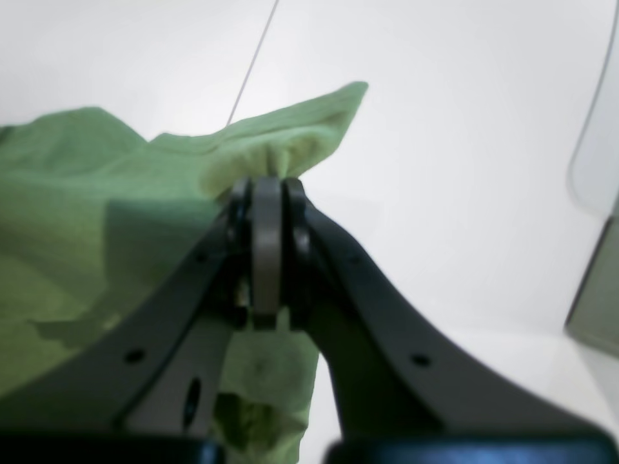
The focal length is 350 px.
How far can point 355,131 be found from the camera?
25.0 centimetres

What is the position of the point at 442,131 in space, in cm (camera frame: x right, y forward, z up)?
(9.8, 27.4, 7.5)

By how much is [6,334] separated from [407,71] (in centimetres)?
29.0

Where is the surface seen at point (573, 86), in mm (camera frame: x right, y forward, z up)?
(216, 310, 120)

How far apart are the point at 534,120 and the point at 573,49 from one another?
2.64 inches

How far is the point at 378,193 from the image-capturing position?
0.864 ft

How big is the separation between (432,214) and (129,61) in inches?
9.13

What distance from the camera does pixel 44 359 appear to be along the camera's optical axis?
165 millimetres

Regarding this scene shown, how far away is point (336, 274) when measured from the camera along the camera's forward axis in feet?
0.26

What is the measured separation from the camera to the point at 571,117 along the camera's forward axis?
314 millimetres

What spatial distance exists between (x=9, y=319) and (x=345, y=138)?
0.728ft

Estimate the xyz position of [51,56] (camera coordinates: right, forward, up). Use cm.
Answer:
(-14.2, 18.1, 9.7)

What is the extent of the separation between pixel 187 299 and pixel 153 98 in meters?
0.17

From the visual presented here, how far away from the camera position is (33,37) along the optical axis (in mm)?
177

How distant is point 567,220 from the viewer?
328 millimetres

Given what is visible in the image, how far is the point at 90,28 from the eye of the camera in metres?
0.19

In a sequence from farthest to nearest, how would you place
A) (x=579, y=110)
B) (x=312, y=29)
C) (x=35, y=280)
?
(x=579, y=110) → (x=312, y=29) → (x=35, y=280)

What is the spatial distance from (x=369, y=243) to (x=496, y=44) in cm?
17.9

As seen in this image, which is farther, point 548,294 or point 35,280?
point 548,294

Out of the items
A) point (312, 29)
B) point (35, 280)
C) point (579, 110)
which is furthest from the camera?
point (579, 110)

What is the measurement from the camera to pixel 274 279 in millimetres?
90

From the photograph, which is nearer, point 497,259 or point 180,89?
point 180,89

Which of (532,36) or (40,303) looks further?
(532,36)
